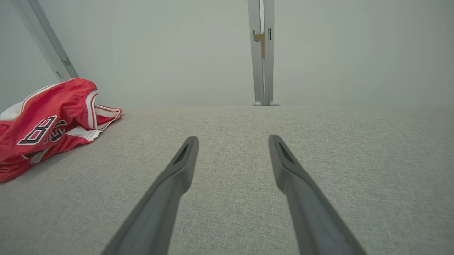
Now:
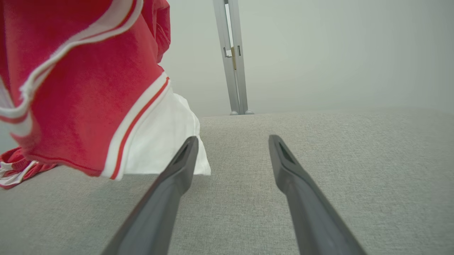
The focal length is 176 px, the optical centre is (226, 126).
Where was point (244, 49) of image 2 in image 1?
[276, 33]
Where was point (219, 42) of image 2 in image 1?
[248, 23]
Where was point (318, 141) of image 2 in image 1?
[369, 144]
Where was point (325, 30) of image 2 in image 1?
[373, 14]
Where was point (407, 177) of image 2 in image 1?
out of view
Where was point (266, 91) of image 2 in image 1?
[296, 81]
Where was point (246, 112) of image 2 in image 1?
[270, 103]
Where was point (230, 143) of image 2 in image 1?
[261, 138]
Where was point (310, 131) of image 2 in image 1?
[357, 131]
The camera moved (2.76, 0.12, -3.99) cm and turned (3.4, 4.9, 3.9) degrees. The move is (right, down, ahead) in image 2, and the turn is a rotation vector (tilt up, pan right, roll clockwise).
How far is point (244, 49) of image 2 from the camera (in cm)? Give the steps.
Same point in image 1: (276, 33)
Lens distortion: small
Without the rotation = (276, 33) rotated by (-3.4, -4.9, -3.9) degrees = (253, 45)
Disparity in x = 253 - 244 = 9 px, too small to triangulate
Depth ≈ 63.2 cm
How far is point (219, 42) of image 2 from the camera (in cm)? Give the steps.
Same point in image 1: (248, 23)
Lens distortion: small
Without the rotation = (248, 23) rotated by (-3.4, -4.9, -3.9) degrees = (226, 36)
Disparity in x = 226 - 219 = 7 px, too small to triangulate
Depth ≈ 63.5 cm
